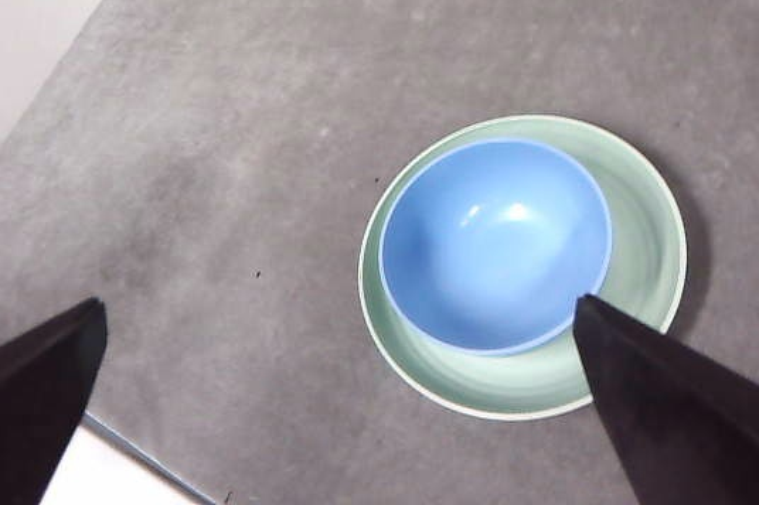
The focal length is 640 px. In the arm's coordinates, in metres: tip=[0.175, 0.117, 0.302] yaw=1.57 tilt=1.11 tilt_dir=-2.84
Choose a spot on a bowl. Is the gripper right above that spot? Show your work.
Bowl: at (494, 242)
Spot straight below the gripper: below the image
Error right in the image ≈ -0.037 m
Error up in the image ≈ 0.165 m
Image right, in the arm's axes = (cos(yaw), sin(yaw)) = (cos(1.57), sin(1.57)) = (0.001, 1.000)
Image up, in the arm's axes = (-sin(yaw), cos(yaw)) = (-1.000, 0.001)
Move = error right × image right + error up × image up = -0.037 × (0.001, 1.000) + 0.165 × (-1.000, 0.001) = (-0.165, -0.037) m
Target = tip + move = (0.175, 0.117) + (-0.165, -0.037) = (0.010, 0.080) m
Distance to move = √((-0.165)² + (-0.037)²) = 0.169 m
Lined up (within 0.02 m)? 0.169 ≥ 0.02, so no
